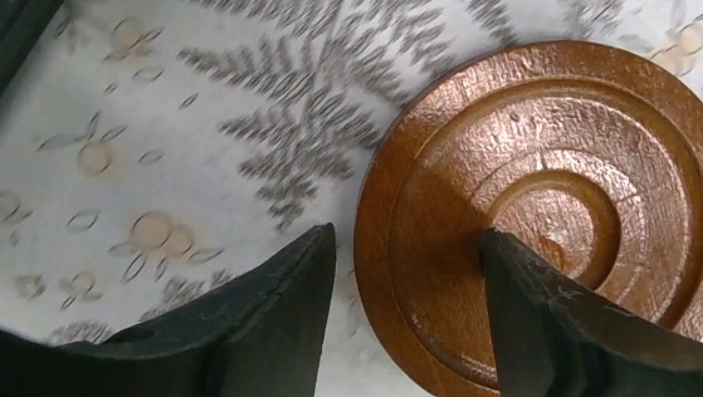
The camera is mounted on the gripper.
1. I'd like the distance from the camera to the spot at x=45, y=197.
15.4 cm
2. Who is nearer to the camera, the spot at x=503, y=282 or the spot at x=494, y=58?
the spot at x=503, y=282
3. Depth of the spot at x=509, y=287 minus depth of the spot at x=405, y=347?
-4.9 cm
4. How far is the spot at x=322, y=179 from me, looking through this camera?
15.1 cm
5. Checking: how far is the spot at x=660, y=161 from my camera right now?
14.0 cm
